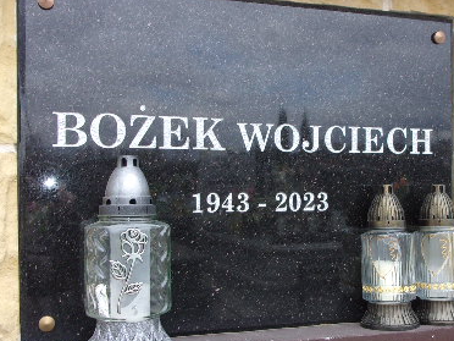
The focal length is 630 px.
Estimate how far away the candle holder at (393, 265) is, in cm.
106.5
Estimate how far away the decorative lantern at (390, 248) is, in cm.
106.5
